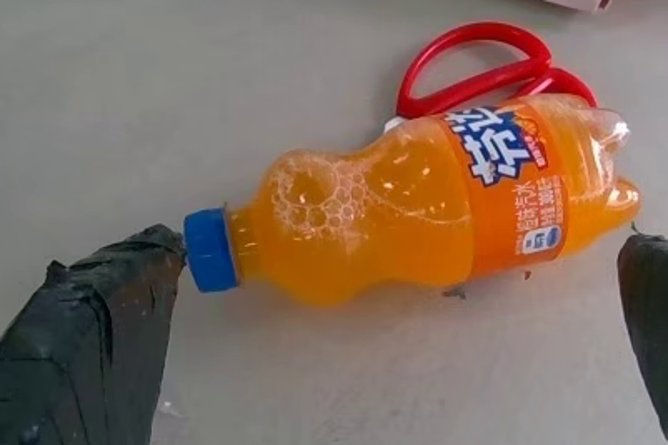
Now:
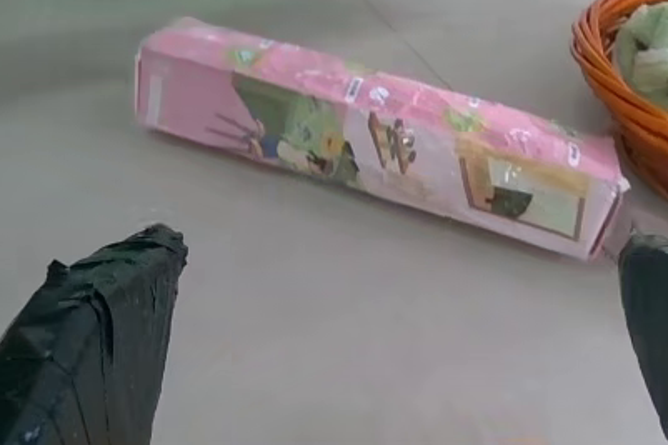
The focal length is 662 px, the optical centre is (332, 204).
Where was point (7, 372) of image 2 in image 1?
on the gripper
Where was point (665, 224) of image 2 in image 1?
out of view
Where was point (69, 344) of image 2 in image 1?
on the gripper
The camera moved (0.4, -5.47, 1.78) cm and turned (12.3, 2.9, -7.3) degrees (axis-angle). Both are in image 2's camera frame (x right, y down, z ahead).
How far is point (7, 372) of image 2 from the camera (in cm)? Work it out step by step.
In image 1: it moves with the camera, so can't triangulate
Depth ≈ 6.1 cm
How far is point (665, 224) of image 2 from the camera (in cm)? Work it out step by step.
In image 1: out of view, so can't triangulate
Depth ≈ 38.7 cm
